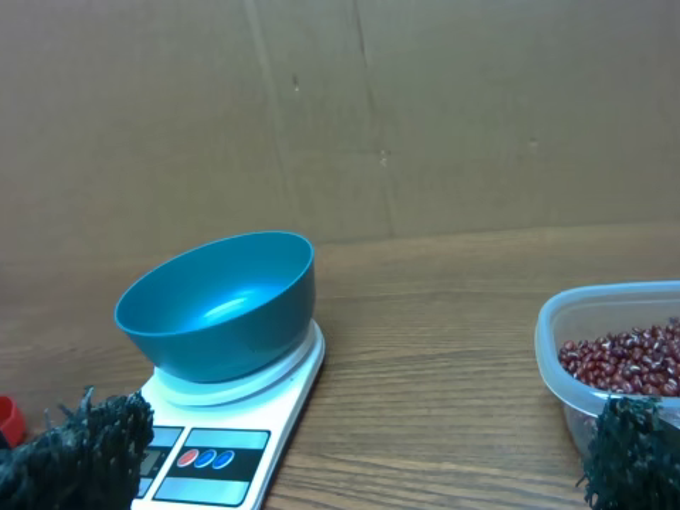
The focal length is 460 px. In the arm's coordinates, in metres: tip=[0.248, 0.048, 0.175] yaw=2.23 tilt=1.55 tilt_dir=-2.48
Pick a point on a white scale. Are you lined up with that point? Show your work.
White scale: pixel (224, 422)
Where the gripper would land if it went straight down: below the picture
Offset right in the picture ≈ -0.148 m
Offset up in the picture ≈ 0.185 m
Picture right, in the arm's axes = (cos(yaw), sin(yaw)) = (cos(2.23), sin(2.23)) = (-0.612, 0.790)
Picture up, in the arm's axes = (-sin(yaw), cos(yaw)) = (-0.790, -0.612)
Move = offset right × picture right + offset up × picture up = -0.148 × (-0.612, 0.790) + 0.185 × (-0.790, -0.612) = (-0.056, -0.230) m
Target = tip + move = (0.248, 0.048) + (-0.056, -0.230) = (0.192, -0.182) m
Distance to move = √((-0.056)² + (-0.230)²) = 0.237 m
Lined up (within 0.02 m)? 0.237 ≥ 0.02, so no
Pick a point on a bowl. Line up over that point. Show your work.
Bowl: pixel (248, 318)
Where the gripper would land if it went straight down: below the picture
Offset right in the picture ≈ -0.111 m
Offset up in the picture ≈ 0.205 m
Picture right, in the arm's axes = (cos(yaw), sin(yaw)) = (cos(2.23), sin(2.23)) = (-0.612, 0.790)
Picture up, in the arm's axes = (-sin(yaw), cos(yaw)) = (-0.790, -0.612)
Move = offset right × picture right + offset up × picture up = -0.111 × (-0.612, 0.790) + 0.205 × (-0.790, -0.612) = (-0.094, -0.213) m
Target = tip + move = (0.248, 0.048) + (-0.094, -0.213) = (0.154, -0.165) m
Distance to move = √((-0.094)² + (-0.213)²) = 0.233 m
Lined up already (within 0.02 m)? 0.233 ≥ 0.02, so no
